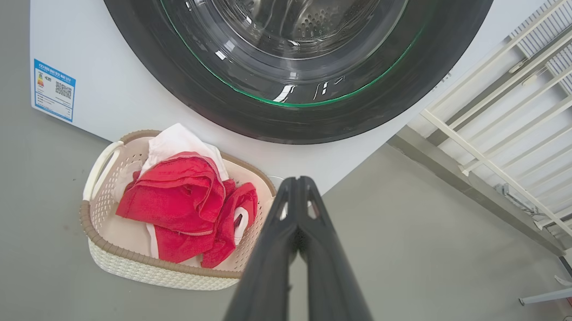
Is the spot at column 398, row 267 more in the foreground than the spot at column 177, row 313?
1. Yes
2. No
2.
Depth-wise, the spot at column 242, row 247 or the spot at column 339, row 48: which comes first?
1. the spot at column 242, row 247
2. the spot at column 339, row 48
2.
Which sits closer to the camera, the spot at column 462, row 307 or the spot at column 227, row 254, in this frame?
1. the spot at column 227, row 254
2. the spot at column 462, row 307
1.
depth of the spot at column 302, row 127
1. 45.2 centimeters
2. 29.6 centimeters
3. 19.3 centimeters
1.
How far are the spot at column 339, row 48 and the spot at column 462, row 307 from each other?
1. 110.1 centimeters
2. 42.1 centimeters
3. 68.1 centimeters
4. 178.1 centimeters
1.
Based on this photo, what's the distance between the spot at column 242, row 247 and the spot at column 227, row 254?
1. 4.4 centimeters
2. 2.9 centimeters
3. 1.9 centimeters
4. 1.3 centimeters
1.
